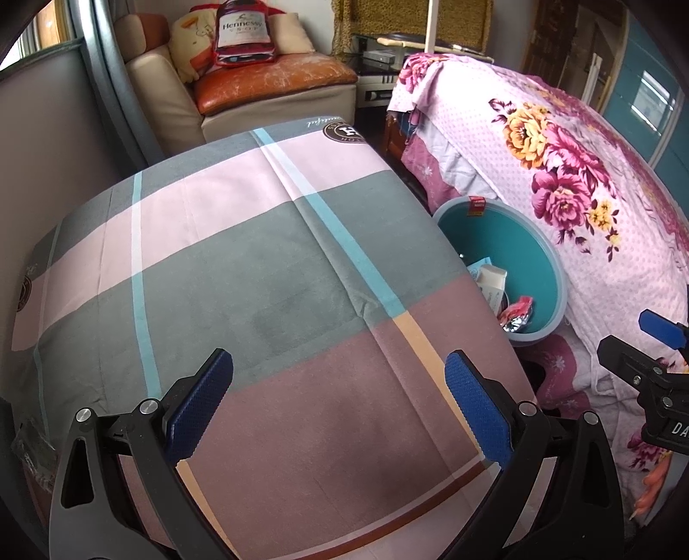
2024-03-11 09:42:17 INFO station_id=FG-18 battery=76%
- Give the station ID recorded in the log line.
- The station ID is FG-18.
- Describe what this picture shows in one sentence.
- A gripper with blue pads reaches over a surface covered by a checked cloth in a furnished room, with a bin, a flowery pink cover and a seat with cushions beyond it.
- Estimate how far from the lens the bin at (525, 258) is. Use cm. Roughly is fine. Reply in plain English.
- About 37 cm from the camera.
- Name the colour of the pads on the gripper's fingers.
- The pads on the gripper's fingers are blue.
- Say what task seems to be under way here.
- The gripper is open and holding nothing over the cloth-covered surface, so the task isn't clear, though it may involve the cloth or the bin.
